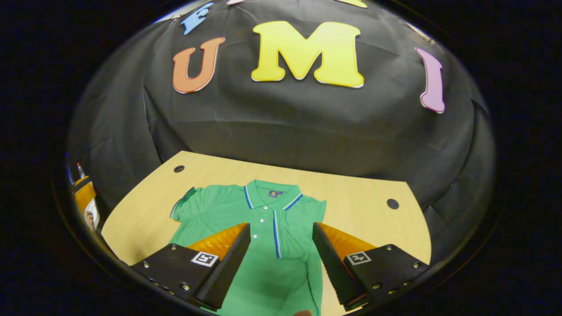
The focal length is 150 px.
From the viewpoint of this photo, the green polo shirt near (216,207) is 35.6 cm away.
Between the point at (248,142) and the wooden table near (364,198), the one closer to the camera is the wooden table near (364,198).
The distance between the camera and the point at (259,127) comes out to 49.8 cm.
